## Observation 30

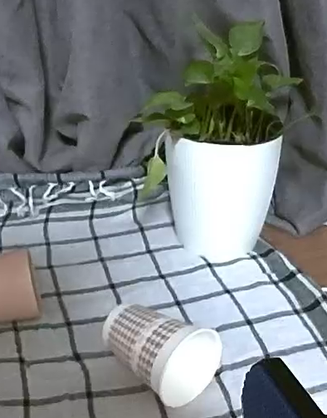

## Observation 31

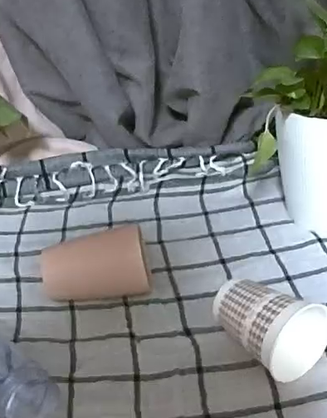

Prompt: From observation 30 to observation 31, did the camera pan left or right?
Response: left

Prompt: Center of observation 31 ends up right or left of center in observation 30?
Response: left

